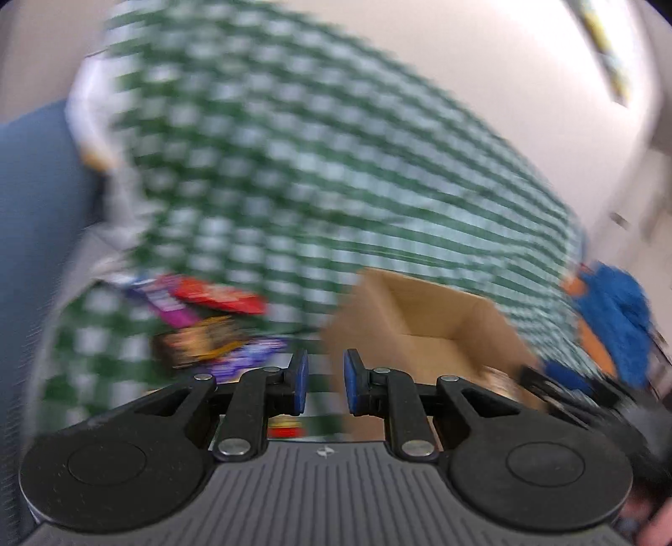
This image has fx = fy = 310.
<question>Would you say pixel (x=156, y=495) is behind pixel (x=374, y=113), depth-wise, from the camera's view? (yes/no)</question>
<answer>No.</answer>
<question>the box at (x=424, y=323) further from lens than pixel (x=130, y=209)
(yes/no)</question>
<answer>Yes.</answer>
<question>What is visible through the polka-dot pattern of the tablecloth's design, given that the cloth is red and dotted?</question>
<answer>The cloth is green and white checked, not red and dotted.</answer>
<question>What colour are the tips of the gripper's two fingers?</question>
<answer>Blue</answer>
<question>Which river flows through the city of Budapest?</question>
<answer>The Danube flows through Budapest.</answer>
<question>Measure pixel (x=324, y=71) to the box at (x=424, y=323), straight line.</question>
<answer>Approx. 18.5in.</answer>
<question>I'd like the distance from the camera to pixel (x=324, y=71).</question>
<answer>Approx. 18.6in.</answer>
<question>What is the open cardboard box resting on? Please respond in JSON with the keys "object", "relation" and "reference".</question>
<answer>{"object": "open cardboard box", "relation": "on", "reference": "checked cloth"}</answer>
